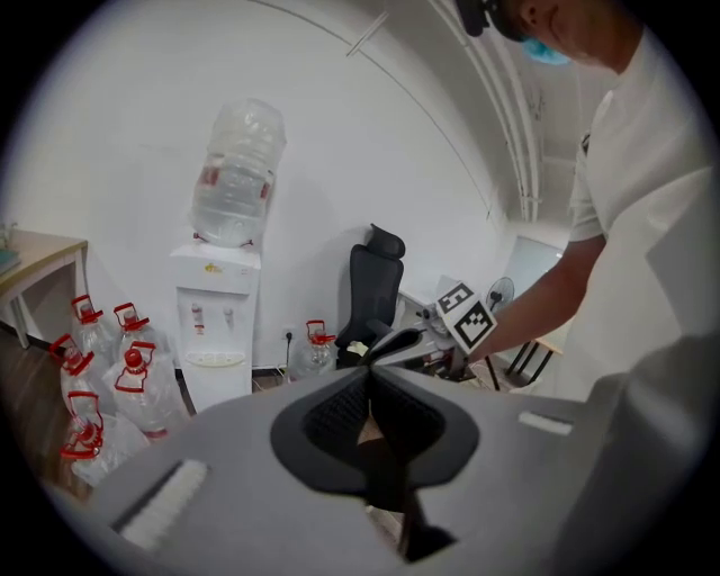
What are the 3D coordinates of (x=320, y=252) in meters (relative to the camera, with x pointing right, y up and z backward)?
(-0.235, 0.191, -0.928)

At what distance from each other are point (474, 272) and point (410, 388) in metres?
2.81

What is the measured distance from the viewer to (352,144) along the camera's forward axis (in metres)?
0.78

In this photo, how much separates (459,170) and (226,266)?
1.98 m

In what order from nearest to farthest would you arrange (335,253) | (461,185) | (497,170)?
1. (335,253)
2. (461,185)
3. (497,170)

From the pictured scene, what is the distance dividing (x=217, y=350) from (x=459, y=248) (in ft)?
7.33

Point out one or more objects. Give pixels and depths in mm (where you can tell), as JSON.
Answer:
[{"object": "single jug", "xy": [314, 349], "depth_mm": 834}, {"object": "black office chair", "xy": [371, 294], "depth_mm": 1027}, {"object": "water dispenser", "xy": [215, 322]}, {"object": "big clear bottle", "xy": [236, 169]}]

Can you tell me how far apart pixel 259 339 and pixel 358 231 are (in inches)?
35.05

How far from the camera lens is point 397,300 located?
1449 millimetres

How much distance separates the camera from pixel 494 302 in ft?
8.50

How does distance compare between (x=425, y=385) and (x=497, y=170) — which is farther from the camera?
(x=497, y=170)

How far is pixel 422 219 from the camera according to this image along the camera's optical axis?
4.213 ft

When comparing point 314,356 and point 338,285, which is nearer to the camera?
point 314,356

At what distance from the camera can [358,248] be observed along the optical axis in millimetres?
905

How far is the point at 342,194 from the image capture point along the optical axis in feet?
2.84

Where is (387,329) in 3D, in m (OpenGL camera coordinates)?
(0.105, -0.175, -0.679)

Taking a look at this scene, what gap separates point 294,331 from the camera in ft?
3.34

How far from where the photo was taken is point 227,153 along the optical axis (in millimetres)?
348
